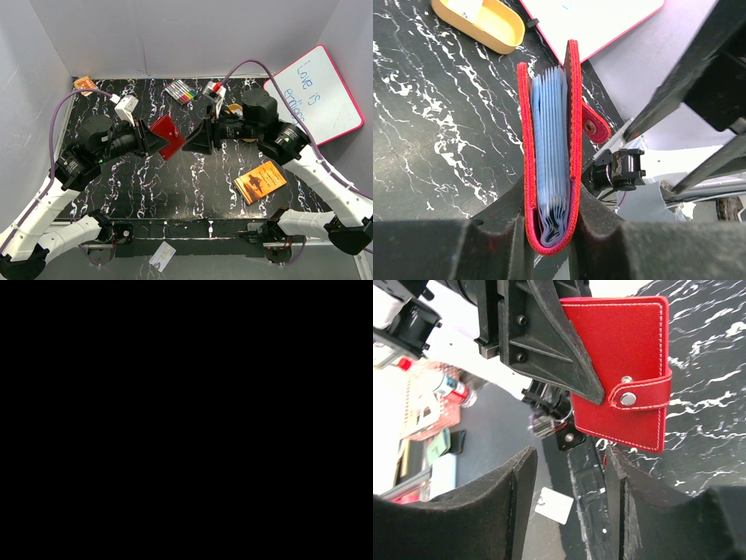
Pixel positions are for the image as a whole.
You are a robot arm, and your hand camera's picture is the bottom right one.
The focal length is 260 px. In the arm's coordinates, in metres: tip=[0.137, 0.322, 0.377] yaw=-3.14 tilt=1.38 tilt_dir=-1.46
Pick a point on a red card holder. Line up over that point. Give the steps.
Red card holder: pixel (628, 348)
Going straight down, the gripper lands at: (674, 517)
Error right in the image ≈ 0.043 m (measured parallel to the ground, though from here the point appears left of the landing spot)
Error up in the image ≈ 0.056 m
Image right, in the arm's axes = (cos(yaw), sin(yaw)) = (cos(-3.14), sin(-3.14)) = (-1.000, -0.002)
Image up, in the arm's axes = (-sin(yaw), cos(yaw)) = (0.002, -1.000)
Move = error right * image right + error up * image up = 0.043 * (-1.000, -0.002) + 0.056 * (0.002, -1.000) = (-0.043, -0.056) m
New position = tip + move = (0.137, 0.322) + (-0.043, -0.056) = (0.094, 0.266) m
Distance to move = sqrt((-0.043)^2 + (-0.056)^2) = 0.071 m
Lined up before moving (within 0.02 m)? 0.071 >= 0.02, so no
